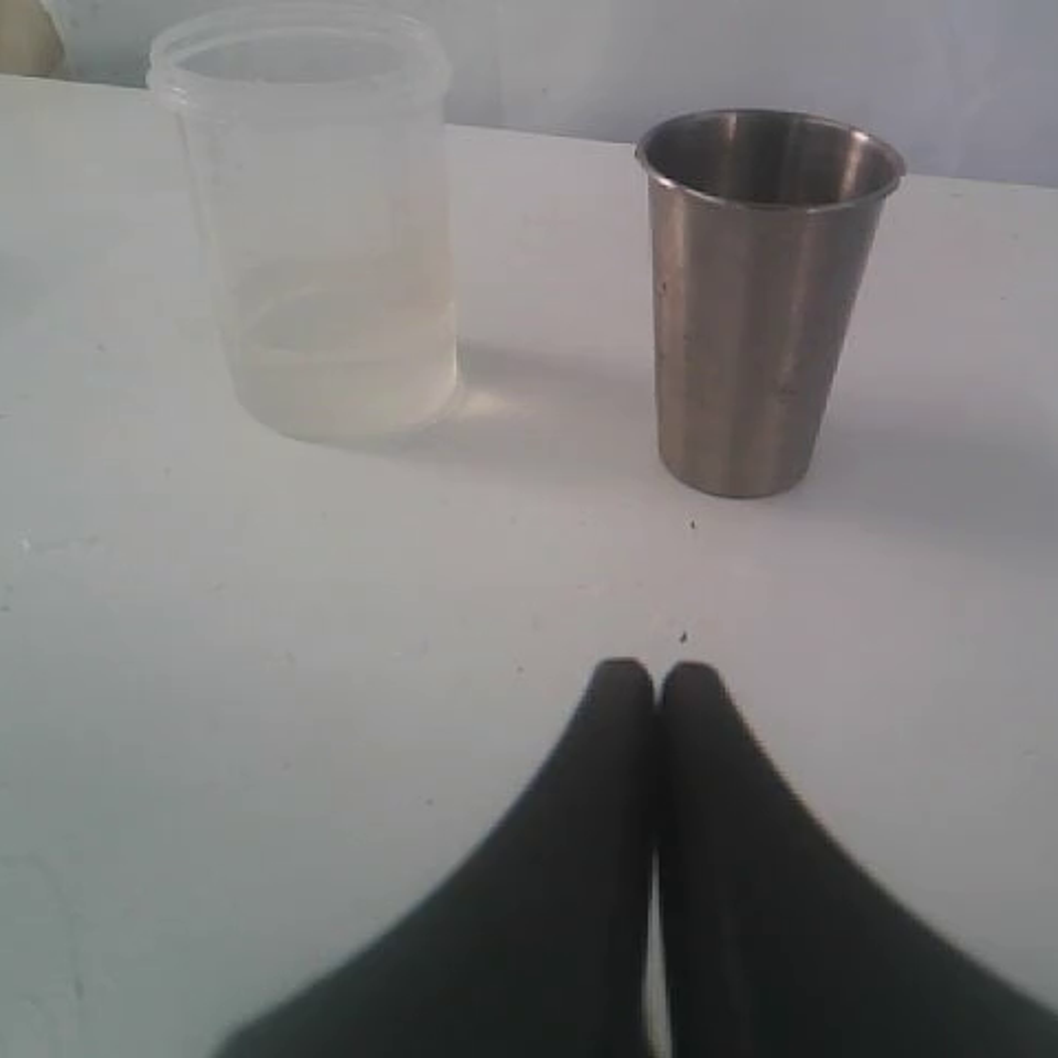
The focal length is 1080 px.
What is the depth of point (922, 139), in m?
0.727
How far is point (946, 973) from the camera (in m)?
0.065
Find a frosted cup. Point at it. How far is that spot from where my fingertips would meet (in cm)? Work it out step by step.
Where the fingertips would meet: at (659, 787), depth ≈ 12.0 cm
Frosted cup: at (307, 104), depth ≈ 35.4 cm
Ahead = object depth − fingertip depth = 35.4 − 12.0 = 23.4 cm
Right of the fingertips ≈ -11.1 cm
Down from the fingertips ≈ -15.6 cm
Distance = √(ahead² + right² + down²) = √(23.4² + (-11.1)² + (-15.6)²) = 30.2 cm
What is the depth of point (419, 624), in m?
0.354
